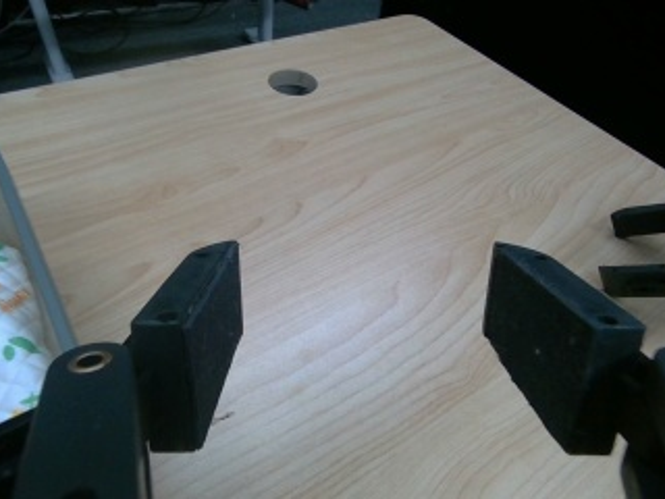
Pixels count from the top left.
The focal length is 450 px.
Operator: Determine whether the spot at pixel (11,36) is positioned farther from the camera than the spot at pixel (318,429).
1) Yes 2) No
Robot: 1
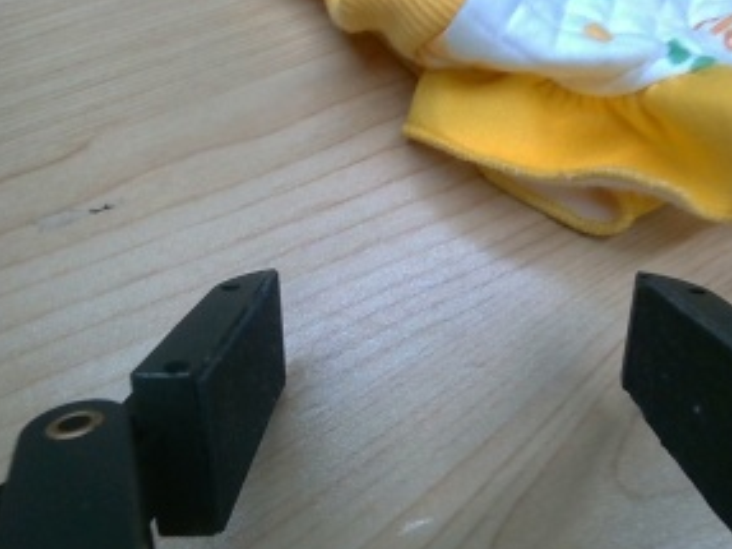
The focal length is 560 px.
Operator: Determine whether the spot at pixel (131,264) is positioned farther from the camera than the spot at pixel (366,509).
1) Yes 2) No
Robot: 1
